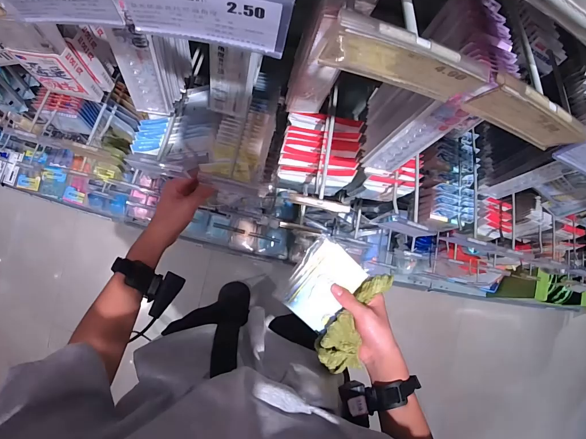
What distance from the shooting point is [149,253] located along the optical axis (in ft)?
1.444

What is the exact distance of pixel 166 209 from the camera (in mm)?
452

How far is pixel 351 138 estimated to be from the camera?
21.77 inches

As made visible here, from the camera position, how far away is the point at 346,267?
0.465 m

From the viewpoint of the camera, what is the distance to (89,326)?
361mm

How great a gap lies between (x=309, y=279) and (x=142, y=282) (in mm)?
220

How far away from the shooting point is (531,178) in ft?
1.162

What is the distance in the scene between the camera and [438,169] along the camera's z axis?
613 millimetres

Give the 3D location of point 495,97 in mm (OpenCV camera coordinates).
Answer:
(111, -61, 157)

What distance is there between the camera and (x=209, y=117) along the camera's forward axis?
49.1 centimetres

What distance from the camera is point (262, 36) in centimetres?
15.1

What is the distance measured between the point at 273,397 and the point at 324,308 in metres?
0.143

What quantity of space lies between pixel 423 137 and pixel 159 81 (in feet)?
0.856

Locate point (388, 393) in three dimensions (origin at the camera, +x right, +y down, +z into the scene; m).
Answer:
(0.131, 0.226, 0.409)

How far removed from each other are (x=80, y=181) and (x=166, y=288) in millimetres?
862

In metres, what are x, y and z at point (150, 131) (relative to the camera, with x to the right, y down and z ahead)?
(-0.209, -0.130, 0.478)
